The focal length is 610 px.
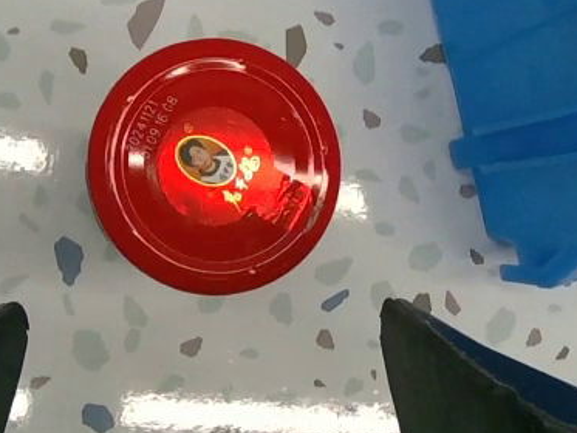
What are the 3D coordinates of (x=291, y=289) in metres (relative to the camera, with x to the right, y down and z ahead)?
(0.001, 0.036, 0.298)

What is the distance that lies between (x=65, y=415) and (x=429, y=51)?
0.835 ft

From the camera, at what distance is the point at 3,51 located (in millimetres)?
259

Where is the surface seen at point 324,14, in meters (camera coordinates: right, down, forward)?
(0.018, -0.102, 0.305)

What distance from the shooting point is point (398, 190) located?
316mm

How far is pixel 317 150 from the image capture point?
0.158 meters

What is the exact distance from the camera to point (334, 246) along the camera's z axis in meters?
0.305

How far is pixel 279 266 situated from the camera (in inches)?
6.14

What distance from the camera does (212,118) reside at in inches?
5.89

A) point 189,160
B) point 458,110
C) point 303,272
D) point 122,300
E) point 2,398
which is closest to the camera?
point 2,398

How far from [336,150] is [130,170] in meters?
0.054

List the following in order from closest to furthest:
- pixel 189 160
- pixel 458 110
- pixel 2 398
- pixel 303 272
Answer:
pixel 2 398, pixel 189 160, pixel 303 272, pixel 458 110

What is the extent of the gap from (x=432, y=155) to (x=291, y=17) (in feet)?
0.334

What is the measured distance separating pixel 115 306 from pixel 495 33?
21.4 cm

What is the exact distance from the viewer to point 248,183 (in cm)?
15.2

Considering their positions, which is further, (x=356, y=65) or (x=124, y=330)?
(x=356, y=65)

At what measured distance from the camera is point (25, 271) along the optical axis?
260 mm

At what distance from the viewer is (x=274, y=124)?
0.155 m

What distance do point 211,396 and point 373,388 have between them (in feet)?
0.274

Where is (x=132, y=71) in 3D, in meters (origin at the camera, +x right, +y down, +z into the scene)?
(-0.039, -0.036, 0.146)

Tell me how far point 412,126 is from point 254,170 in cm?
18.5

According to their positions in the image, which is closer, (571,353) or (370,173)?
(370,173)

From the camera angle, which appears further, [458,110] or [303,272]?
[458,110]
